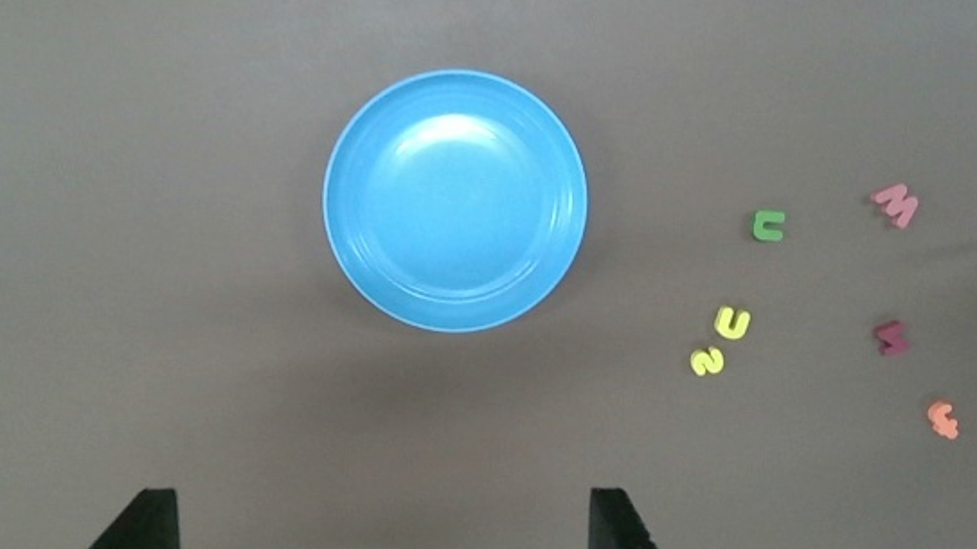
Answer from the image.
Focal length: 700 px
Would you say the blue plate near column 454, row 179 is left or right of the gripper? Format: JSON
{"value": "right"}

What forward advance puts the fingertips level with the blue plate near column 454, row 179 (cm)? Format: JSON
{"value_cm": 38.2}

